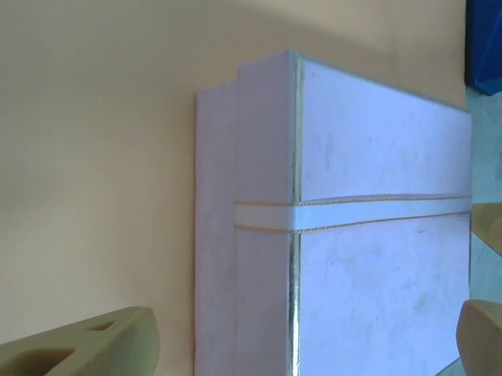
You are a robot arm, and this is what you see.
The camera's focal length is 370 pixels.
Which direction must the gift box at x=381, y=272 be moved, horizontally, to be centred in the photograph?
left
Which way does the paper at x=105, y=99 need to move, left or right, to be horizontally centred in the photo?
right
As the frame is displayed, does the gift box at x=381, y=272 sit down or up from the paper at x=105, y=99?
down
